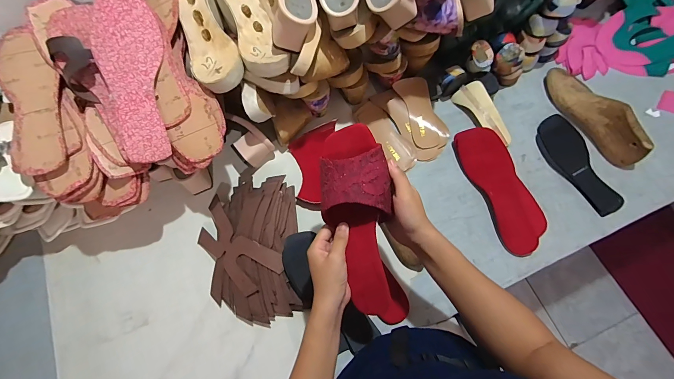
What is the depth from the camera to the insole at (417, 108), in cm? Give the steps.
Edge pixels: (408, 78), (435, 147)
Real size across the view ≈ 15.5 cm
Size in pixels = sqrt((435 - 408)^2 + (147 - 78)^2) = 74 px
Focal length ≈ 310 px
Distance = focal length * real size / size in pixels = 310 * 15.5 / 74 = 64.9 cm
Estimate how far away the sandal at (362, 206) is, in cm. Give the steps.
Edge pixels: (358, 124), (386, 324)
Real size across the view ≈ 26.5 cm
Size in pixels = sqrt((386 - 358)^2 + (324 - 124)^2) = 202 px
Distance = focal length * real size / size in pixels = 310 * 26.5 / 202 = 40.7 cm
